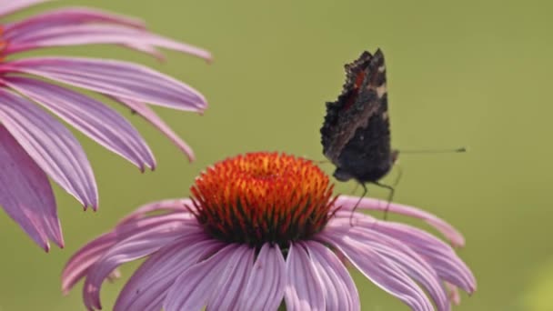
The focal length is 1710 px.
<question>From where this photo was taken, how far away is pixel (13, 186) (metres)? Just the number.</question>
<answer>0.289</answer>
<question>Is it more than 0.16 m from the camera to the butterfly?</question>
<answer>Yes.</answer>
<question>The drooping petal at (95, 38) and the butterfly at (360, 124): distance (metres)? Just the number.</question>
<answer>0.055</answer>
<question>Find the distance between the spiky flower disc at (262, 199) and the camera. (in metres) Just the number.</question>
<answer>0.317</answer>
<question>Find the distance between the drooping petal at (95, 38) and the camera. (in metres) Just the number.</question>
<answer>0.334</answer>
<question>Check: pixel (441, 255) nearer than 0.2 m to camera?</question>
<answer>No.</answer>
<question>How far is the spiky flower disc at (262, 199) located from pixel (319, 235) (metres)? Just the number.</question>
<answer>0.014</answer>
